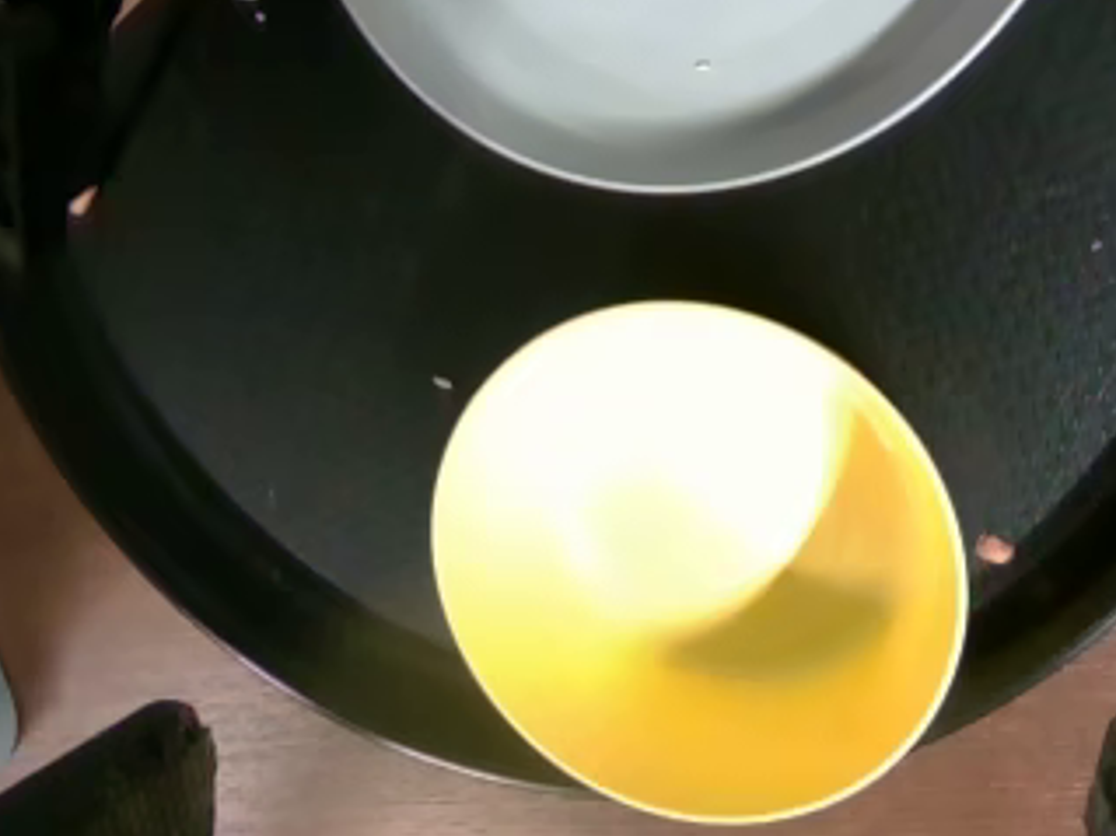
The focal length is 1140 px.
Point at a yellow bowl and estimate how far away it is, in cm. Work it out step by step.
Pixel: (697, 543)
Edges: (435, 563), (963, 563)
Span in the image = 963 − 435 = 528 px
True span ≈ 12.4 cm
Distance from the camera = focal length × true span ÷ span in the image = 1140 × 12.4 ÷ 528 = 26.8 cm
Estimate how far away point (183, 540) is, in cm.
34.0
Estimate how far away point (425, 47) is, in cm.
27.4
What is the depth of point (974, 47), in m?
0.240
